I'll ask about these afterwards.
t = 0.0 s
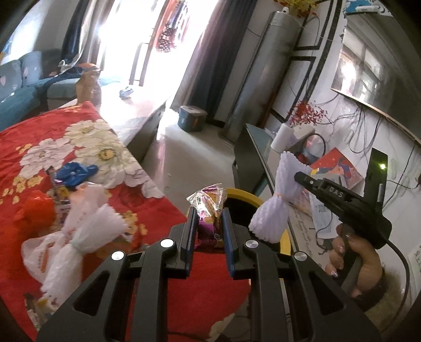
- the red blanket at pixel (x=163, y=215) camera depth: 25 cm
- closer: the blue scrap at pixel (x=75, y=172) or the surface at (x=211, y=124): The blue scrap at pixel (x=75, y=172)
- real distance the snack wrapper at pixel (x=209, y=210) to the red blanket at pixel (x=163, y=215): 15 cm
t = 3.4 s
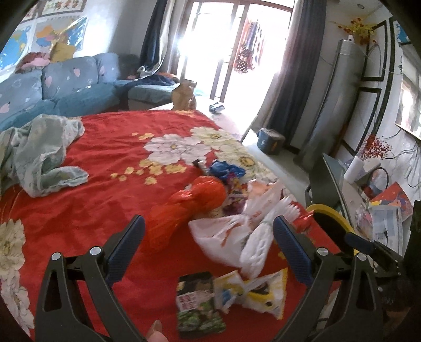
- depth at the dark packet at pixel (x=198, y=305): 12 cm
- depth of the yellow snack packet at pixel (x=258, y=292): 14 cm
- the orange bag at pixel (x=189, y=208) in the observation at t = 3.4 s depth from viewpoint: 21 cm
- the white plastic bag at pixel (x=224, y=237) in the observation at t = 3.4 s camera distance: 18 cm
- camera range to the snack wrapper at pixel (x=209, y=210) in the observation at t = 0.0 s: 12 cm
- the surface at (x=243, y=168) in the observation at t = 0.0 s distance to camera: 115 cm
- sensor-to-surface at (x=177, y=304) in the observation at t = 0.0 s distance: 15 cm
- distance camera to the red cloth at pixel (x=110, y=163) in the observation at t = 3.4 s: 30 cm
